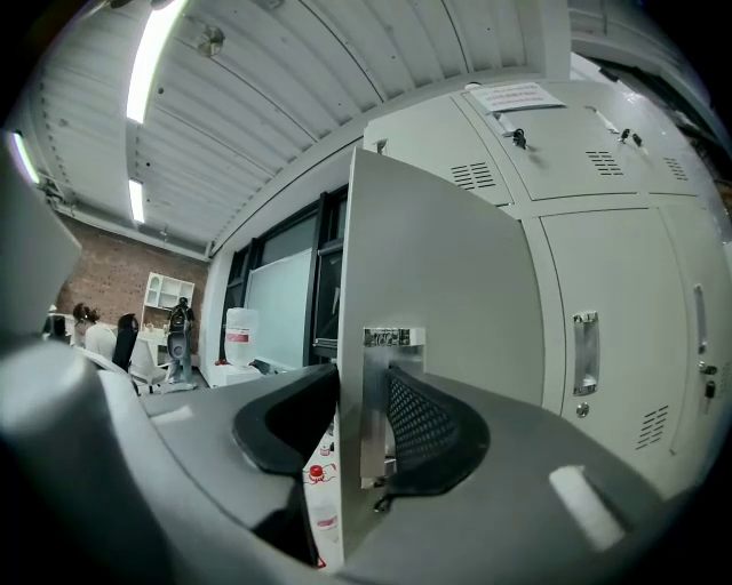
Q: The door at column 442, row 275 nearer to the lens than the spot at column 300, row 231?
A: yes
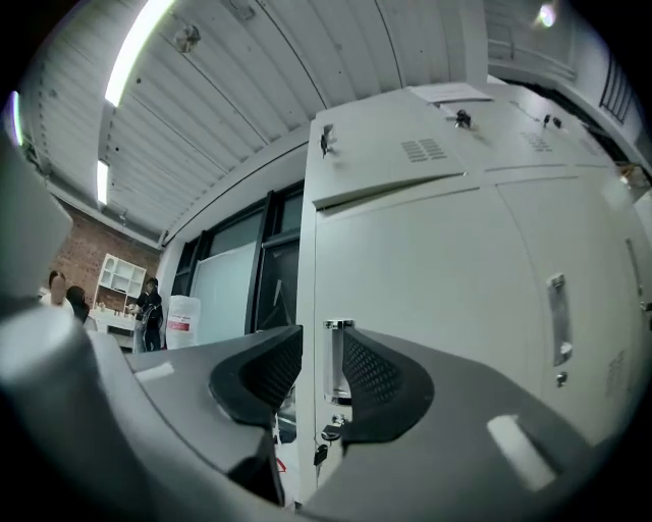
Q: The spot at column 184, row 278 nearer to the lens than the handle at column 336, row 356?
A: no
